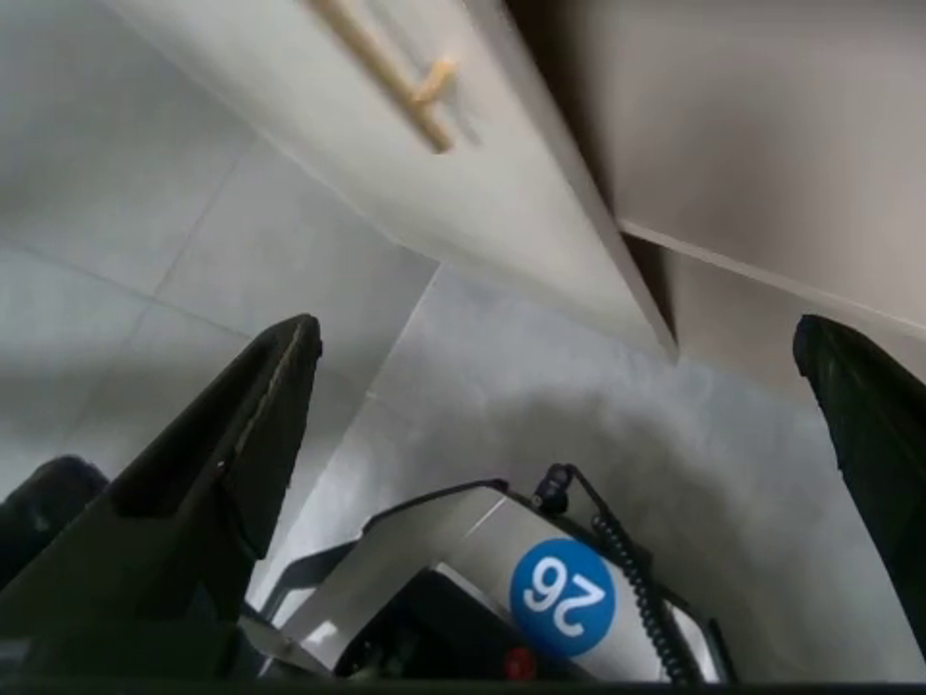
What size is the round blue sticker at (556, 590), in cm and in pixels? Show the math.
True span ~ 9.4 cm
Opposite edges: (523, 556), (602, 636)
Span in pixels = sqrt((602 - 523)**2 + (636 - 556)**2) = 112 px
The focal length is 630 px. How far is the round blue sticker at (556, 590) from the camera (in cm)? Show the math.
Depth = focal length * true span / span in pixels = 630 * 9.4 / 112 = 52.9 cm
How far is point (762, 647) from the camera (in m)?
0.700
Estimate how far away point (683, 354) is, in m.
0.782
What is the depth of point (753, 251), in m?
0.421
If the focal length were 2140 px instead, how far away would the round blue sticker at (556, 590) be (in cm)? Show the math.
Depth = focal length * true span / span in pixels = 2140 * 9.4 / 112 = 179.6 cm
